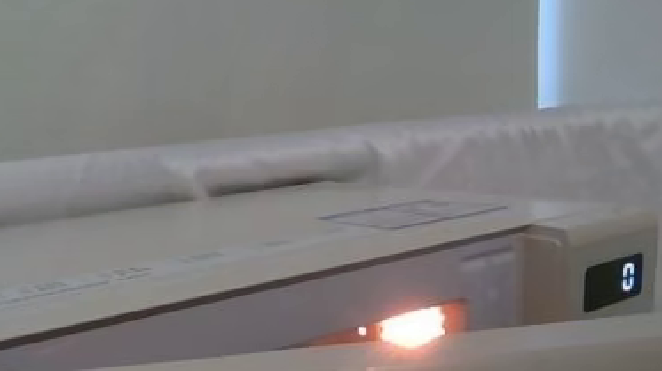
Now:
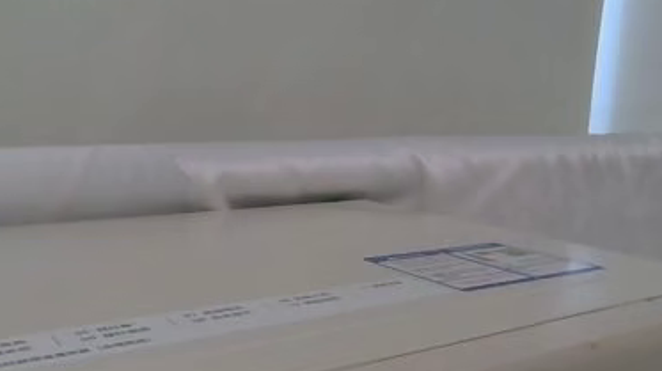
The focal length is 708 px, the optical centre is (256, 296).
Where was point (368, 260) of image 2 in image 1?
[320, 218]
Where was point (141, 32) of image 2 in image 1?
[120, 55]
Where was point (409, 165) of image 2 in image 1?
[362, 149]
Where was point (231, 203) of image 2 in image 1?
[210, 192]
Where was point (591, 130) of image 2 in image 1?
[539, 106]
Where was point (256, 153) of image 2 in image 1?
[228, 148]
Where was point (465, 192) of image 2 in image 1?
[416, 168]
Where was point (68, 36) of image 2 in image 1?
[58, 63]
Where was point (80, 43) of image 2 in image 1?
[69, 68]
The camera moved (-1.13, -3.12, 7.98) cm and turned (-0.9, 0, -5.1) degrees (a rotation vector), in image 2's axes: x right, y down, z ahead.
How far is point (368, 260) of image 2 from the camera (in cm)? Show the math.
In image 1: (320, 218)
Lens distortion: small
Without the rotation = (320, 218) rotated by (0.9, 0, 5.1) degrees = (327, 213)
Parallax in y = 213 - 260 = -47 px
Pixels from centre = 213 - 296 = -83 px
Depth = (focal length × move down - pixels from centre × move ahead) / parallax = (708 × (-3.12) - (-83) × 7.98) / (-47) = (-2208.96 - (-662.34)) / (-47) = -1546.62 / (-47) = 32.9 cm
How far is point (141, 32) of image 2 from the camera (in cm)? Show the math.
In image 1: (120, 55)
Lens distortion: small
Without the rotation = (120, 55) rotated by (0.9, 0, 5.1) degrees = (142, 31)
Parallax in x = 142 - 141 = 1 px, too small to triangulate
Estimated depth ≈ 54.7 cm
